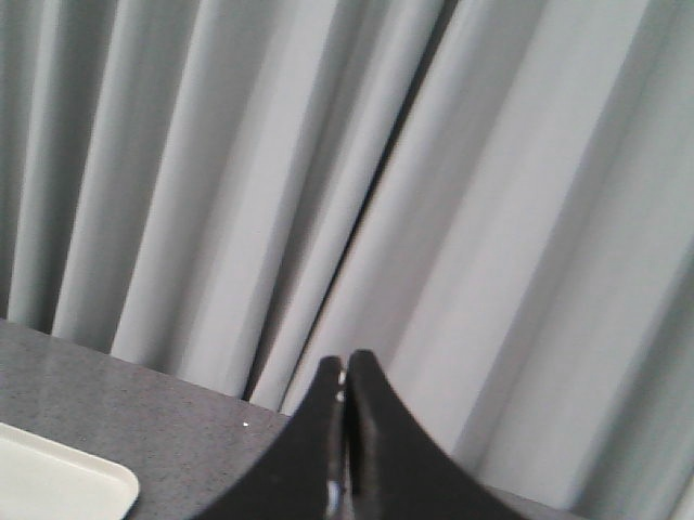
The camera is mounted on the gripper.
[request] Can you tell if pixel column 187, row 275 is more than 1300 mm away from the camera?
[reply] No.
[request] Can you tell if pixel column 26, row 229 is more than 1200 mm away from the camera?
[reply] No.
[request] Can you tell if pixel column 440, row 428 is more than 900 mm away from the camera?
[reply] No.
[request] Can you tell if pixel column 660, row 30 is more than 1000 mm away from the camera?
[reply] No.
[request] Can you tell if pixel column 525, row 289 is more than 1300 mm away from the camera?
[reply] No.
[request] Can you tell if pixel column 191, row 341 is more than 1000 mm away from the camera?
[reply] No.
